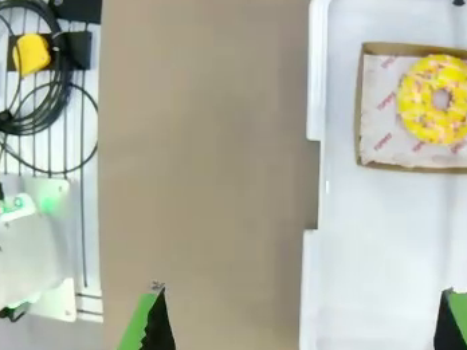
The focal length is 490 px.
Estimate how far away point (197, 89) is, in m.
0.54
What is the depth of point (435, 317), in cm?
54.4
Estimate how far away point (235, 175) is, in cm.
54.9
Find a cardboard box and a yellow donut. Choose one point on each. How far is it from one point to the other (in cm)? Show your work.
Cardboard box: pixel (395, 50), depth: about 49.1 cm
Yellow donut: pixel (440, 94), depth: about 48.8 cm
Gap across the image: about 6.7 cm
Depth gap = 49.1 - 48.8 = 0.3 cm
Total distance = sqrt(gap across the image^2 + depth gap^2) = sqrt(6.7^2 + 0.3^2) = 6.7 cm
